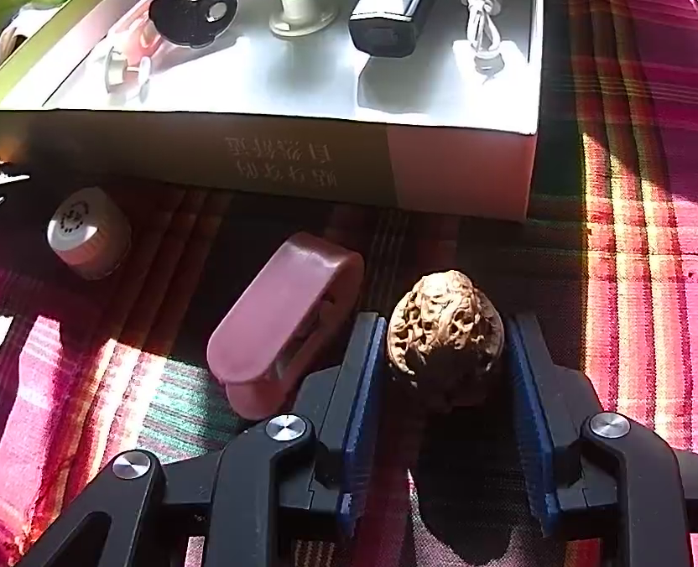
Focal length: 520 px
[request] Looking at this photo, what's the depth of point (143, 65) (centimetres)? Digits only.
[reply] 21.3
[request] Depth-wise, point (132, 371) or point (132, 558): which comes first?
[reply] point (132, 558)
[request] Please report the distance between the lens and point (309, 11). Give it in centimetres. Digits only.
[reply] 21.3
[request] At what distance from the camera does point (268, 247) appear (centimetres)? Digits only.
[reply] 15.8
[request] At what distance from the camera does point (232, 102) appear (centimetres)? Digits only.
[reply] 19.7
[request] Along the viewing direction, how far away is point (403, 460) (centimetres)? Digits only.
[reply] 11.9
